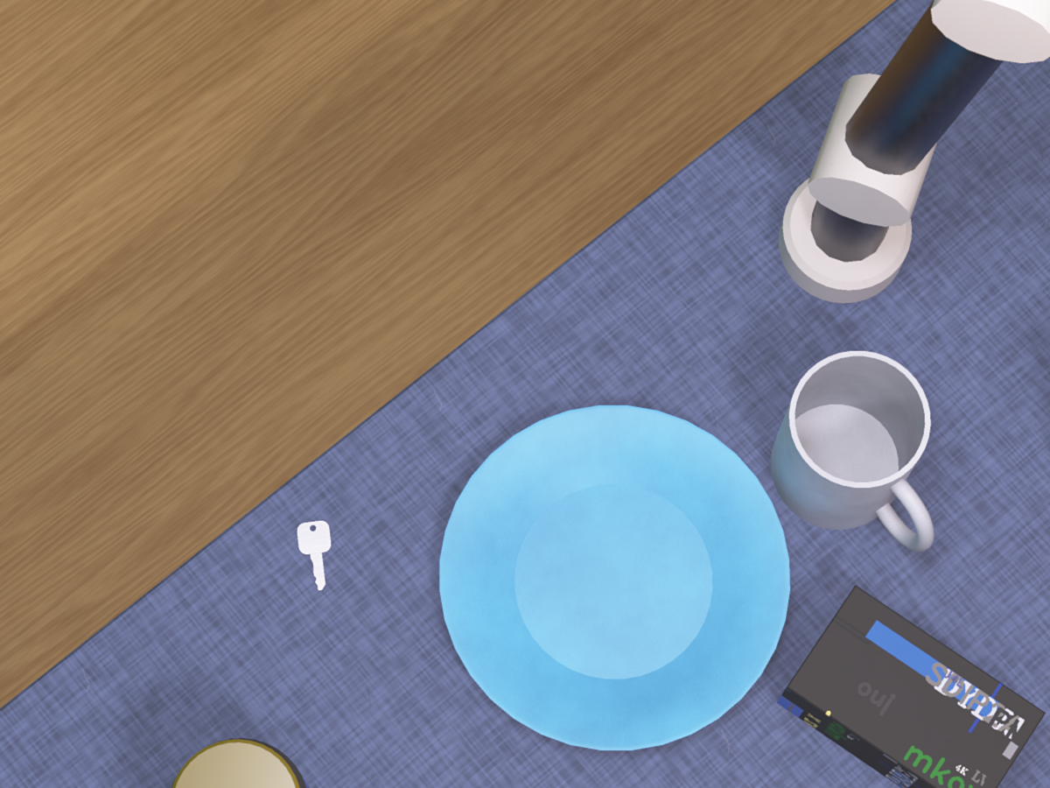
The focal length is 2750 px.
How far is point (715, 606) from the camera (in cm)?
160.8
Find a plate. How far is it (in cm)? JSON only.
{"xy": [614, 578], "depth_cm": 161.3}
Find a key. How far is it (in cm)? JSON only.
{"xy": [315, 546], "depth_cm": 161.7}
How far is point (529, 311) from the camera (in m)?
1.658
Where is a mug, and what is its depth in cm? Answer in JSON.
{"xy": [855, 442], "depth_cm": 163.5}
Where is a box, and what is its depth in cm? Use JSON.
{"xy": [908, 701], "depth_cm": 153.8}
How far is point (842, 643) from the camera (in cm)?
154.6
